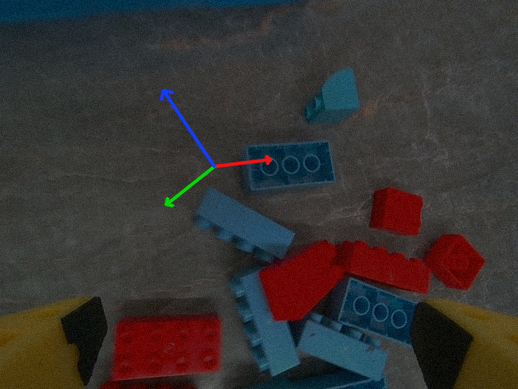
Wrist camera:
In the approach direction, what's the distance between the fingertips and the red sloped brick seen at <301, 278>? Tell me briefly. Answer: 3.3 inches in the pointing direction.
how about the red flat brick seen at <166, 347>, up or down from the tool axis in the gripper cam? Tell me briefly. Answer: Move down in the image.
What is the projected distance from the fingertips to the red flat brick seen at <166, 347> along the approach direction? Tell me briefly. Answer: That'd be 2.4 inches.
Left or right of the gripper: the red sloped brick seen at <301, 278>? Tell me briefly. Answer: From what I can see, right.
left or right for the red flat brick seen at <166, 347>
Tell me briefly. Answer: Looks like left.
